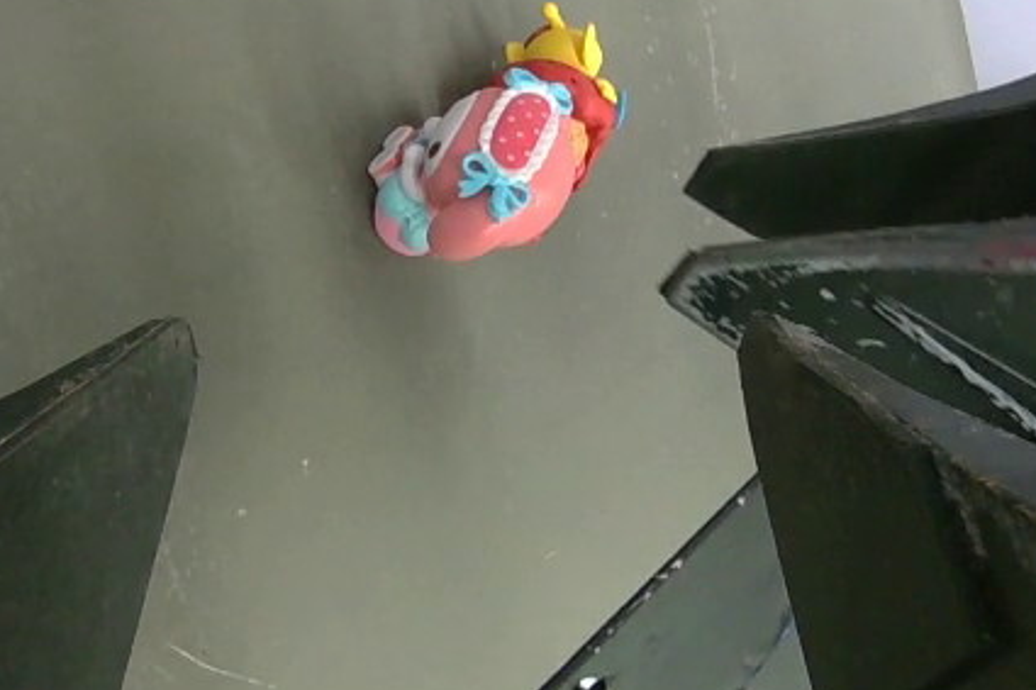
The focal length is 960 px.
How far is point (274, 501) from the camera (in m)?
0.235
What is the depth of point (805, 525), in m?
0.121
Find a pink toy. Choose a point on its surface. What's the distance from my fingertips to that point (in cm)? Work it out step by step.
Where the fingertips would meet: at (462, 341), depth ≈ 14.9 cm
Pink toy: at (474, 181), depth ≈ 23.0 cm
Ahead = object depth − fingertip depth = 23.0 − 14.9 = 8.1 cm
Right of the fingertips ≈ 0.3 cm
Down from the fingertips ≈ -2.8 cm
Total distance = √(ahead² + right² + down²) = √(8.1² + 0.3² + (-2.8)²) = 8.6 cm
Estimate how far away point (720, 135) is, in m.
0.420
